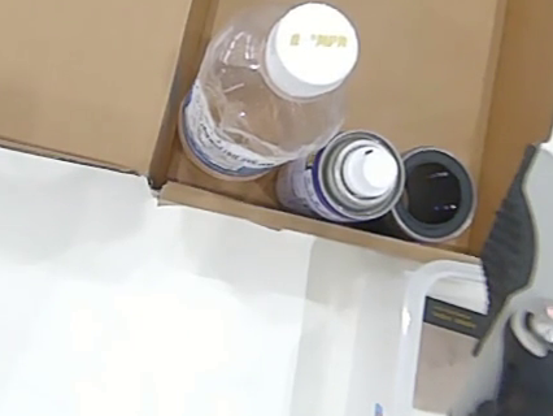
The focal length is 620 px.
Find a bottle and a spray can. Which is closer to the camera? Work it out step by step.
Bottle: at (245, 134), depth ≈ 26.9 cm
Spray can: at (356, 177), depth ≈ 29.8 cm
Comparison: 26.9 < 29.8
Closer: bottle
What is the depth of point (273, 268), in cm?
38.5
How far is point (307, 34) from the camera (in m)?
0.212
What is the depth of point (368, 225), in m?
0.351
